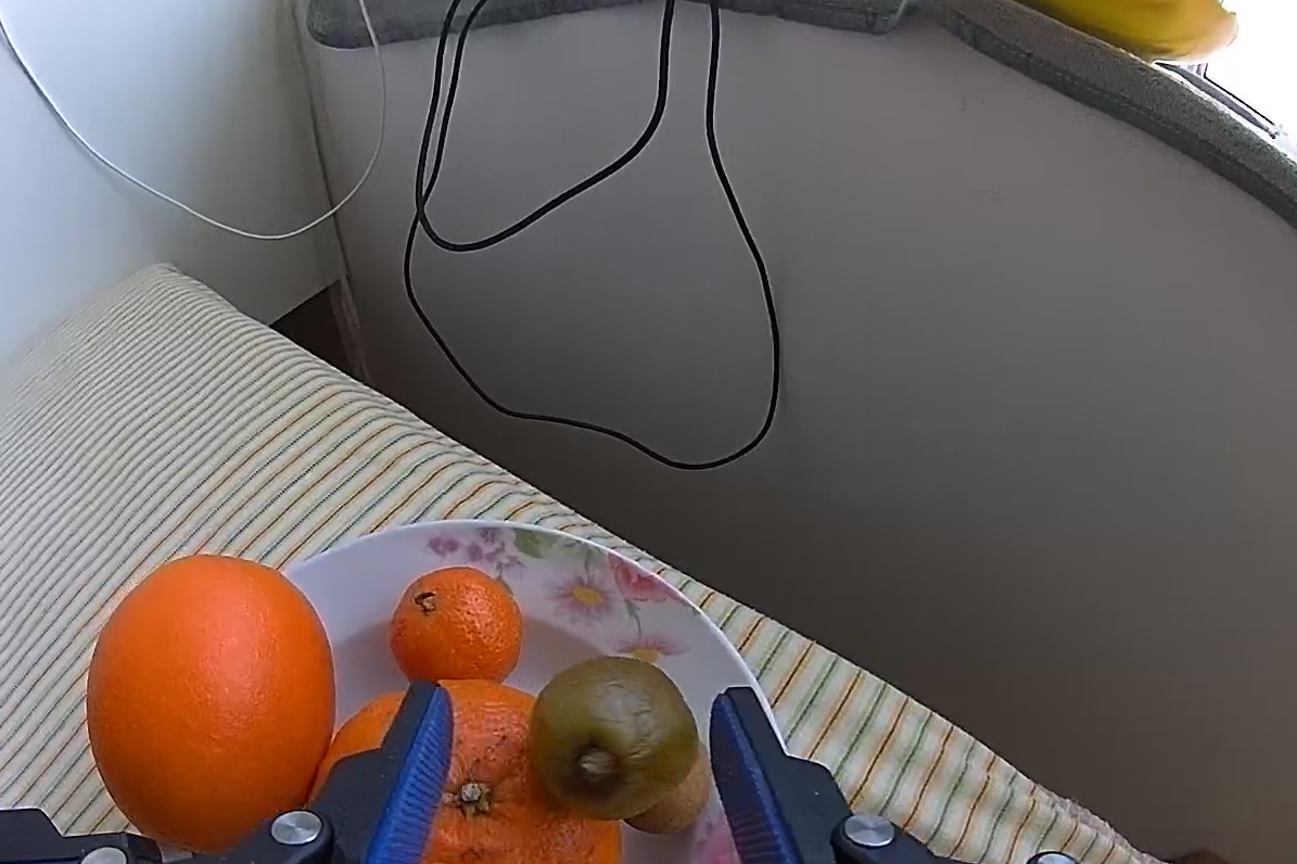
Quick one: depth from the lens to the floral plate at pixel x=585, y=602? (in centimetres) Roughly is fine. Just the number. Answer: 20
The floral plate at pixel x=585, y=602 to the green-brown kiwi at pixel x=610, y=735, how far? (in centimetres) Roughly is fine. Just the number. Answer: 9
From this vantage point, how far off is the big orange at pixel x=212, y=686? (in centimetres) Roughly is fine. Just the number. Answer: 12
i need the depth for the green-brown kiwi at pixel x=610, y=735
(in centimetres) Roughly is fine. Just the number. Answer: 11
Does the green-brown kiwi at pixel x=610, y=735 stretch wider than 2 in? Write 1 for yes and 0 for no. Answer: 0
